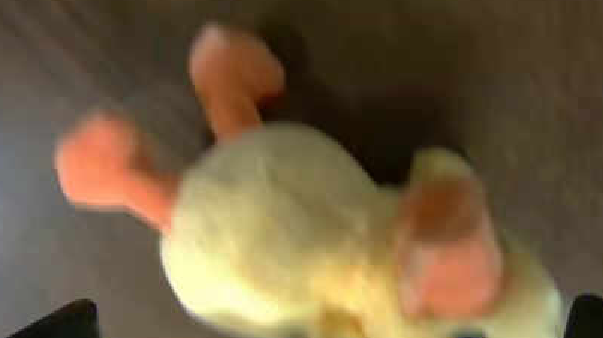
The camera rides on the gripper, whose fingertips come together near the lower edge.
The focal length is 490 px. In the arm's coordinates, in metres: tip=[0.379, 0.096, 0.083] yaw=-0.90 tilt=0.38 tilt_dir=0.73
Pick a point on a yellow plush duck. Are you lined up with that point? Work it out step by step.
Yellow plush duck: pixel (346, 269)
Going straight down, the gripper lands at: (338, 278)
Gap right in the picture: about 0.002 m
Gap up in the picture: about 0.002 m
Picture right, in the arm's axes = (cos(yaw), sin(yaw)) = (cos(-0.90), sin(-0.90)) = (0.622, -0.783)
Picture up, in the arm's axes = (-sin(yaw), cos(yaw)) = (0.783, 0.622)
Move = gap right * picture right + gap up * picture up = 0.002 * (0.622, -0.783) + 0.002 * (0.783, 0.622) = (0.003, 0.000) m
New position = tip + move = (0.379, 0.096) + (0.003, 0.000) = (0.382, 0.096) m
Distance to move = sqrt(0.003^2 + 0.000^2) = 0.003 m
Lined up (within 0.02 m)? 0.003 < 0.02, so yes
